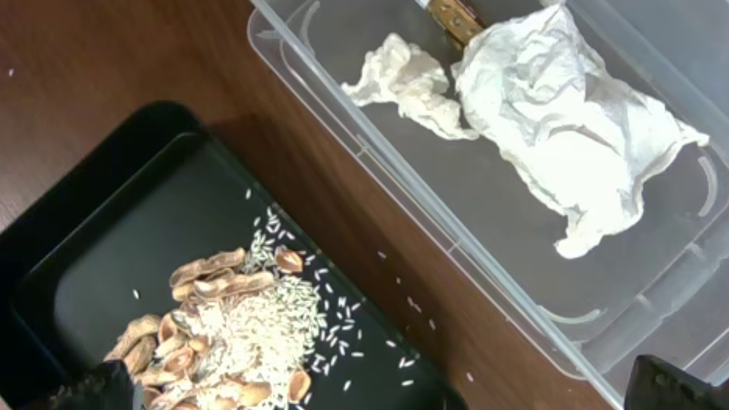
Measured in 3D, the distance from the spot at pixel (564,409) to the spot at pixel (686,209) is 5.9 in.
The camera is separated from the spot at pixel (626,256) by 12.4 in.
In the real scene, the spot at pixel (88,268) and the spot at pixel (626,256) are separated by 13.7 in, point to point.
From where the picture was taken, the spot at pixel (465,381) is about 12.4 in away.
